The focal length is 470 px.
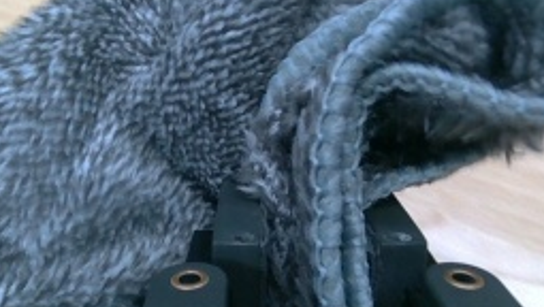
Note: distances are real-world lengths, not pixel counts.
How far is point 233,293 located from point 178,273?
10mm

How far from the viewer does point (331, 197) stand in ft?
0.248

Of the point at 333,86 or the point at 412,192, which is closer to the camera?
the point at 333,86

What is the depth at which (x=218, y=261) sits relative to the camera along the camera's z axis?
7.6 cm

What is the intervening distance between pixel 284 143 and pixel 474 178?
0.484 ft

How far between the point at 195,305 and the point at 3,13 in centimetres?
31.6

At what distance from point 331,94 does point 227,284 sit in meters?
0.035

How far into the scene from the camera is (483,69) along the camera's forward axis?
0.088 metres

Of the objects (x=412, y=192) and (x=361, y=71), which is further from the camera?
(x=412, y=192)

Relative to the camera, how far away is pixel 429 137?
9.0 cm

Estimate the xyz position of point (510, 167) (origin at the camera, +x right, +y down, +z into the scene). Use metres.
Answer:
(0.104, 0.006, 0.204)

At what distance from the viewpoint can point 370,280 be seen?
0.078 m

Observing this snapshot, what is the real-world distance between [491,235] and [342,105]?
144mm

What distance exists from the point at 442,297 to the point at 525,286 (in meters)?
0.138

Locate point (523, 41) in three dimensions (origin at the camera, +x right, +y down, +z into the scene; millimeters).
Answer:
(45, -20, 85)

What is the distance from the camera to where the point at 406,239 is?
0.077 metres

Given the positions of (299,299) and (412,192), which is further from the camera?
(412,192)

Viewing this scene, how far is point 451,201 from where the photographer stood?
20.0cm

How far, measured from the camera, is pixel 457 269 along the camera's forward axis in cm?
7.3

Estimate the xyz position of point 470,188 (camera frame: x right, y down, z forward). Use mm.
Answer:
(86, 15, 202)

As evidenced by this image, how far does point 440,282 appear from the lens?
0.070 m
